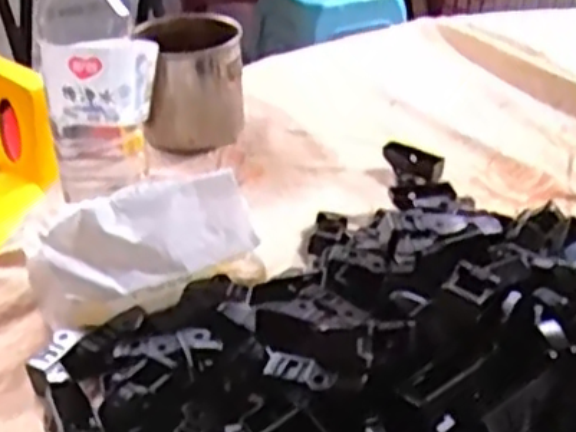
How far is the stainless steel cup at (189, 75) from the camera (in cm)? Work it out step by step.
Endpoints: (189, 13), (189, 154)
True size ~ 12.4 cm
Apparent size = 154 - 13 = 141 px
Focal length ~ 860 px
Depth = focal length * true size / apparent size = 860 * 12.4 / 141 = 75.6 cm
